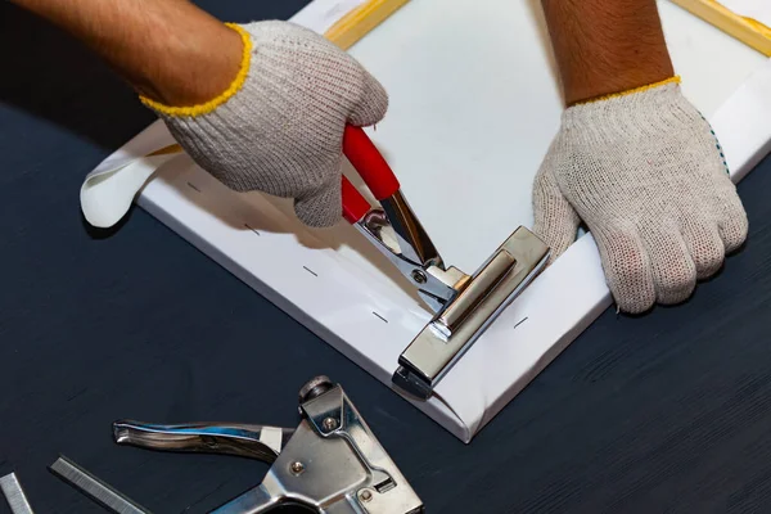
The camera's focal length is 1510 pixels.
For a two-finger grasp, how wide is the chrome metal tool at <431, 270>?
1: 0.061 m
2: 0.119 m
2: 0.119 m
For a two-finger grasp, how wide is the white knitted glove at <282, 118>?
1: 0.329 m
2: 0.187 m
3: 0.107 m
3: 0.107 m
